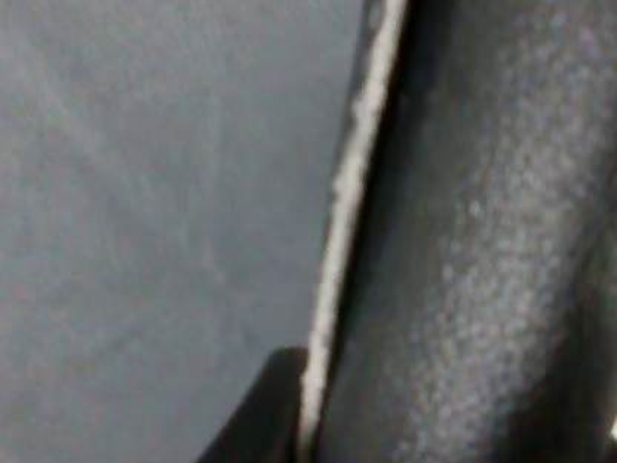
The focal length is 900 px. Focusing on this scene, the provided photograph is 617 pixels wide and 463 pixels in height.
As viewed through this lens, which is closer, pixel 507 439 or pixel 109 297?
pixel 507 439

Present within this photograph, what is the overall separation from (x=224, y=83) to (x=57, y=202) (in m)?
0.068

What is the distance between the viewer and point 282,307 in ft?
1.038

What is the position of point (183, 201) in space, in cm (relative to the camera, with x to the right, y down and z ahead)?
(-4.2, -1.0, 30.8)

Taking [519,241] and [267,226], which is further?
[267,226]

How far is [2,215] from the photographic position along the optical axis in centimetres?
30.5

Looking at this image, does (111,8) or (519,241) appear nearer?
(519,241)

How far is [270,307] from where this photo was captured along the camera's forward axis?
0.316 m

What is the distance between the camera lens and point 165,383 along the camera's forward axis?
0.319 meters

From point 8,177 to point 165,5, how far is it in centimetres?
7.6

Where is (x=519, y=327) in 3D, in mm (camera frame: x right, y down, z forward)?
(17, 8, 71)

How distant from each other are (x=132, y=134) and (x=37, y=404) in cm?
9.7

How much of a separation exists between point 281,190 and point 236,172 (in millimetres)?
16

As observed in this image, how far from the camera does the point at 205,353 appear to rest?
318 millimetres

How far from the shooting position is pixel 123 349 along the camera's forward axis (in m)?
0.315

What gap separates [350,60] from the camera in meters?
0.302

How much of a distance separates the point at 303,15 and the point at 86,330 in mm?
129

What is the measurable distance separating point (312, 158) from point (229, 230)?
0.038 metres

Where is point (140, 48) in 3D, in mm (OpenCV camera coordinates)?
(-55, -60, 298)

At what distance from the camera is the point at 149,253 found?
31.0 cm

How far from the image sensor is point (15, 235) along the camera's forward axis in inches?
12.06
